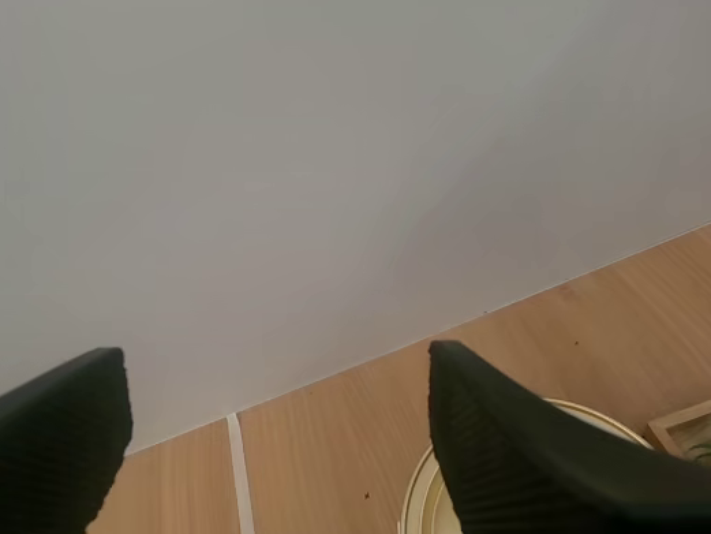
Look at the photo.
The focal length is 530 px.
| farther from lens, the spot at pixel (633,175) or the spot at pixel (62,99) | the spot at pixel (633,175) |
| the spot at pixel (373,90) depth (from camera) | 31.1 cm |
| the spot at pixel (0,37) z distance from camera | 23.8 cm |
